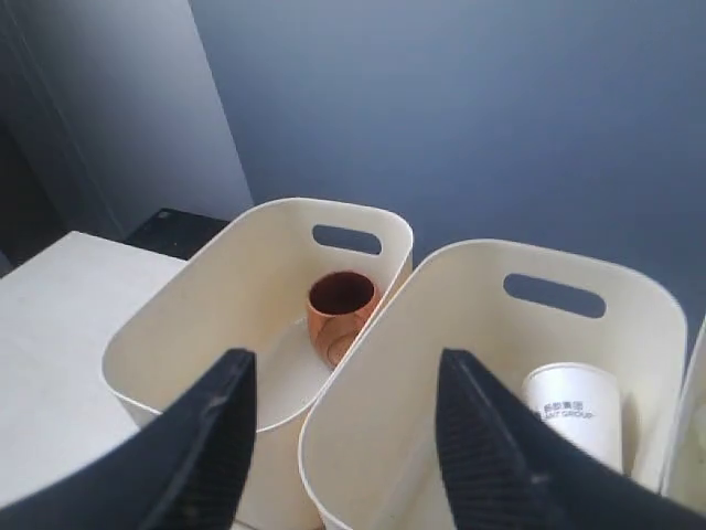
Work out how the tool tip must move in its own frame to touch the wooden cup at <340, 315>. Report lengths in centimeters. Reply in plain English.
Move 0.5 cm to the left, 15.1 cm down and 31.7 cm forward.

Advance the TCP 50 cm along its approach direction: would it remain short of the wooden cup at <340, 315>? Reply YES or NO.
NO.

